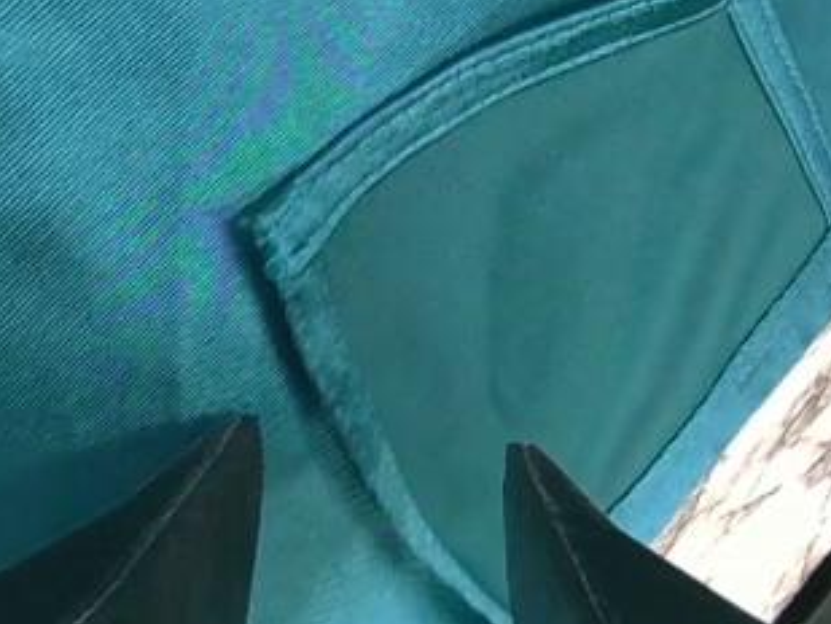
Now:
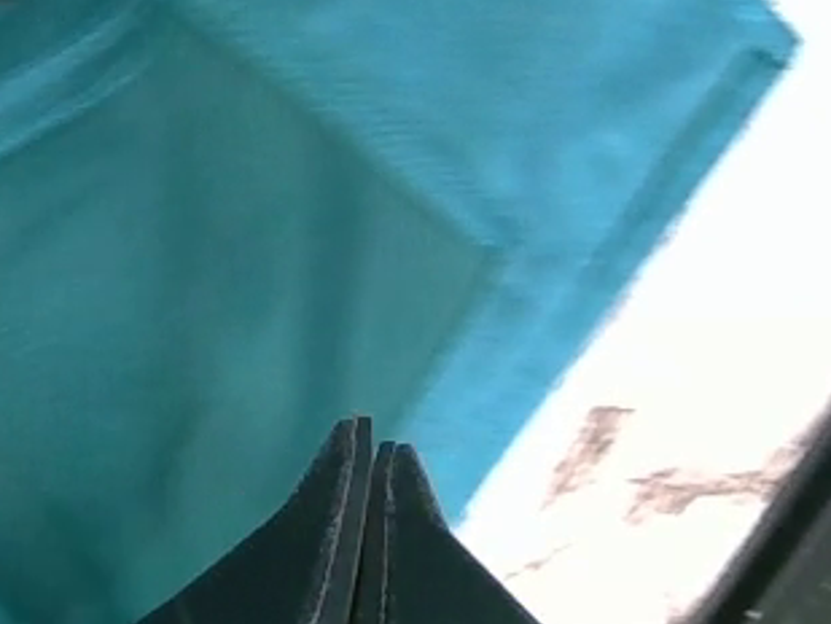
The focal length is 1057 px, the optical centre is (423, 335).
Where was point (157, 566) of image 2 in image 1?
hidden
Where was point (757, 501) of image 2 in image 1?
out of view
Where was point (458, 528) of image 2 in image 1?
[718, 465]
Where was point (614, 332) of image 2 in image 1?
out of view
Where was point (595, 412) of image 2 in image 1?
[822, 376]
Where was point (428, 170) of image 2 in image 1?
[804, 139]
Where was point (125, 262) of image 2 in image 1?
[611, 176]
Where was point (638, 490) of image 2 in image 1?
[824, 451]
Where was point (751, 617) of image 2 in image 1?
out of view
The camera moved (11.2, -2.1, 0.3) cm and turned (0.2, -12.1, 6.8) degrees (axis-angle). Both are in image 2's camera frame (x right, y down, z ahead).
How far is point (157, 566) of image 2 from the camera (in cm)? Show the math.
Same point in image 1: hidden, so can't triangulate
Depth by eye ≈ 18.2 cm
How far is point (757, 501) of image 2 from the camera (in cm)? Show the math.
Same point in image 1: out of view, so can't triangulate
Depth by eye ≈ 26.3 cm
